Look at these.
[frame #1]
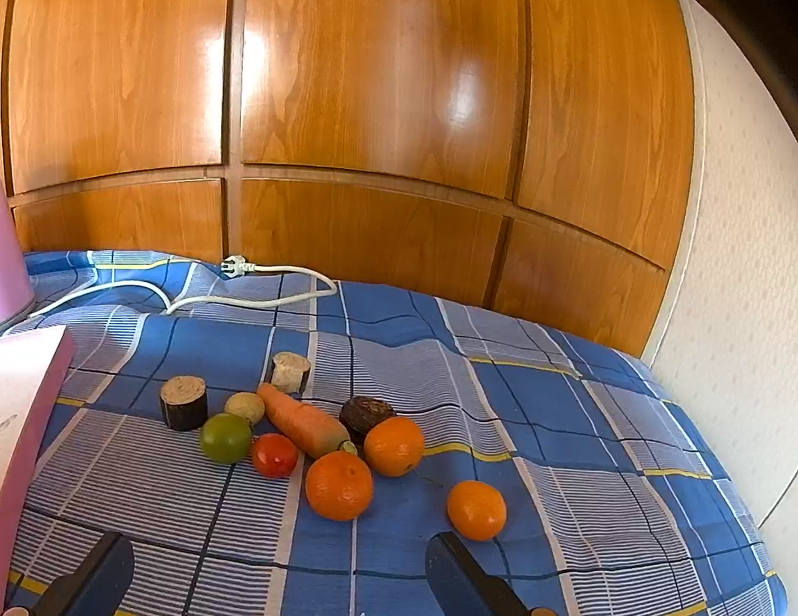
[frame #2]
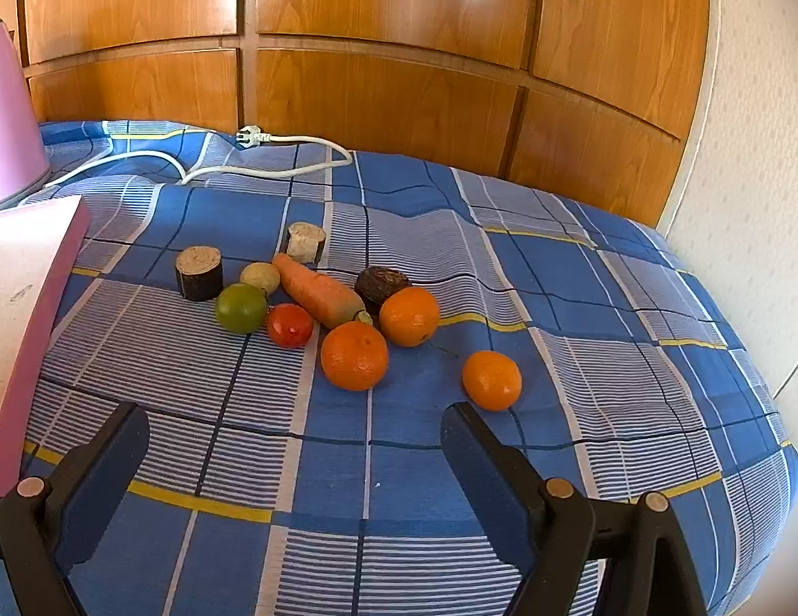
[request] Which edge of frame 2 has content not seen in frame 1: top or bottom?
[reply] Bottom.
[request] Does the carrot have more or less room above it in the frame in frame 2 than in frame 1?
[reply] Less.
